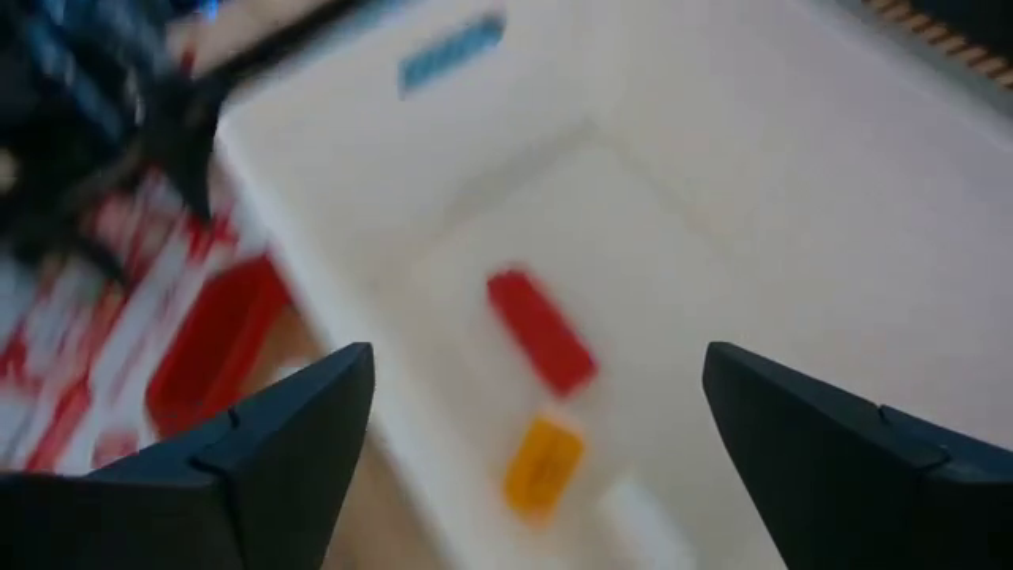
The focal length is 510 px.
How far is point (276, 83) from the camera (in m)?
0.261
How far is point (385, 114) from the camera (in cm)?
31.8
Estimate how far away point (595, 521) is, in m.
0.362
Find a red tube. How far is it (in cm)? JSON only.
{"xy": [540, 331], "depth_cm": 40.5}
